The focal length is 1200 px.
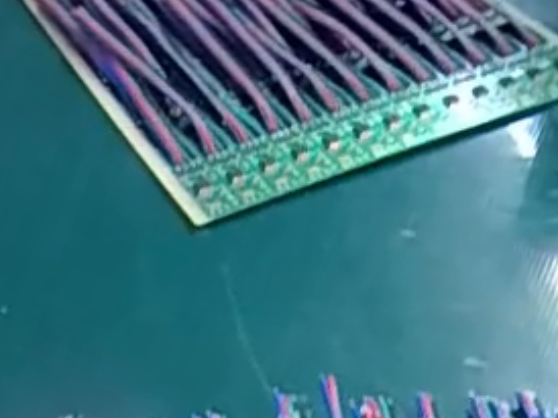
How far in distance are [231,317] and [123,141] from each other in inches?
3.93

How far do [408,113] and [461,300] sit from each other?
8.7 cm

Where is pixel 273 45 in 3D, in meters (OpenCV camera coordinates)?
(-0.002, -0.060, 0.445)

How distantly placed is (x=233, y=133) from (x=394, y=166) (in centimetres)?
5.6

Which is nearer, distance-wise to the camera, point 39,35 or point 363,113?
point 363,113

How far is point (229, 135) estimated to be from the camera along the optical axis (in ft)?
1.329

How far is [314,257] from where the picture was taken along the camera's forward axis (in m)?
0.364

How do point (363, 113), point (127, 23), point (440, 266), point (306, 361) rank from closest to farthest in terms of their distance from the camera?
point (306, 361) < point (440, 266) < point (363, 113) < point (127, 23)

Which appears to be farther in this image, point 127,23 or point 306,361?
point 127,23

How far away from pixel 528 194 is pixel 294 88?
0.098 metres

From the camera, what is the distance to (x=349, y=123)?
0.403m

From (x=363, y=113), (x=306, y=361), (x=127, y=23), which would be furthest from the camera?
(x=127, y=23)

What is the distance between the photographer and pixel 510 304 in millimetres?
338

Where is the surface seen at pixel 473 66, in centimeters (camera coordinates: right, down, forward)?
(6.9, -5.0, 42.9)

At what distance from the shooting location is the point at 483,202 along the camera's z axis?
37.7 centimetres

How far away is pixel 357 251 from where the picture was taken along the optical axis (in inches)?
14.40

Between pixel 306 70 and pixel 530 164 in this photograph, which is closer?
pixel 530 164

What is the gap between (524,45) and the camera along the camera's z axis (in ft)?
1.433

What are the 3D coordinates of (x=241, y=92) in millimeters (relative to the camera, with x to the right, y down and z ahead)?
(-13, -41, 422)

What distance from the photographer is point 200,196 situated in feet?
1.257

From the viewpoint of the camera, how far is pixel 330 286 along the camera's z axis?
0.355 meters

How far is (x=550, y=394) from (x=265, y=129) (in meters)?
0.139

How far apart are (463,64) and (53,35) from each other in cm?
15.9
